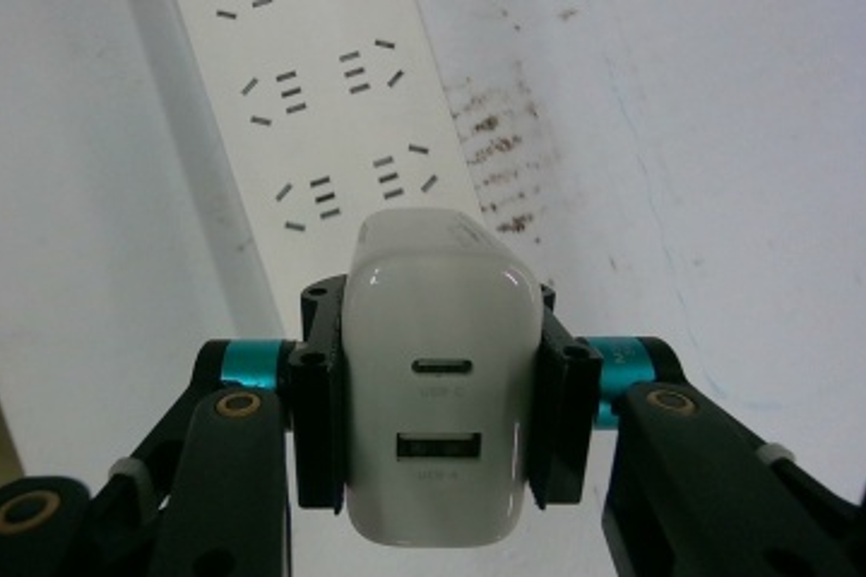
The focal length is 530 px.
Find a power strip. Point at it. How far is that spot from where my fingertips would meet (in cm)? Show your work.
Where the fingertips would meet: at (408, 318), depth ~ 11.2 cm
Power strip: at (316, 66), depth ~ 19.7 cm
Forward = object depth - fingertip depth = 19.7 - 11.2 = 8.5 cm
Right of the fingertips ~ -2.8 cm
Down from the fingertips ~ -9.0 cm
Straight-line distance = sqrt(forward**2 + right**2 + down**2) = sqrt(8.5**2 + (-2.8)**2 + (-9.0)**2) = 12.7 cm
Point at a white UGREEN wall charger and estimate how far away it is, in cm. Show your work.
Location: (443, 306)
Edge pixels: (350, 377), (532, 377)
Size in the image = 532 - 350 = 182 px
True size ~ 2.9 cm
Depth = focal length * true size / size in the image = 530 * 2.9 / 182 = 8.4 cm
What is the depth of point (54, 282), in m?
0.225
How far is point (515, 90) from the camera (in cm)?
22.8
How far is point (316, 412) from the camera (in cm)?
7.8
